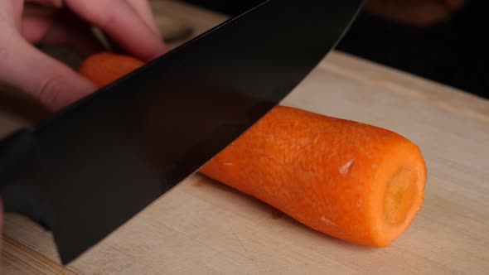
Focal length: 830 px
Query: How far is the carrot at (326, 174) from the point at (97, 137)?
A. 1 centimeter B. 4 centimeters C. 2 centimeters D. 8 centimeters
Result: D. 8 centimeters
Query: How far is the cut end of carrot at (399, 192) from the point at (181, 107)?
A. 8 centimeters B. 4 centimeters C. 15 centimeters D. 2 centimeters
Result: A. 8 centimeters
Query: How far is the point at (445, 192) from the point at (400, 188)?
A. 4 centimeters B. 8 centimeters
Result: A. 4 centimeters
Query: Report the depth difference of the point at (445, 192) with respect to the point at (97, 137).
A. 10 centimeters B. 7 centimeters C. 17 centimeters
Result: B. 7 centimeters
